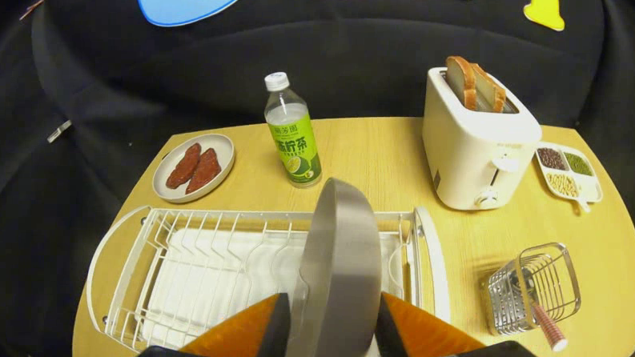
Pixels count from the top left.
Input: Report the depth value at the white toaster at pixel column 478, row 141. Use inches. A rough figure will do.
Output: 10 in or so.
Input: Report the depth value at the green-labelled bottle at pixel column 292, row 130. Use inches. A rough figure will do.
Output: 13 in or so.
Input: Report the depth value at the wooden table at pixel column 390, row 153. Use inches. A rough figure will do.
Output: 19 in or so.
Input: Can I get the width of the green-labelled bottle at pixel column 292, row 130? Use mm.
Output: Looks like 54 mm.
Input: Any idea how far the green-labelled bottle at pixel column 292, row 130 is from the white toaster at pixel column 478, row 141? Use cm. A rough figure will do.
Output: About 23 cm.
